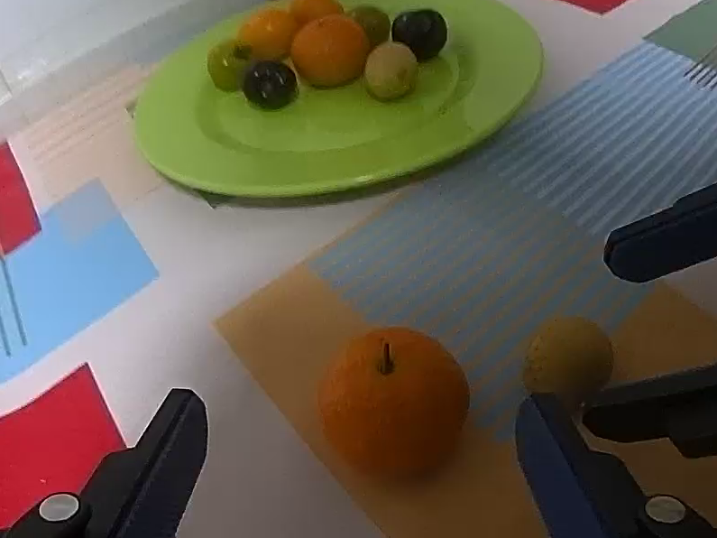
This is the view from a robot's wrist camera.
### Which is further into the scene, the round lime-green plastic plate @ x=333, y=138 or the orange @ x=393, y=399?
The round lime-green plastic plate.

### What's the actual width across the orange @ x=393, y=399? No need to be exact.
Around 38 millimetres.

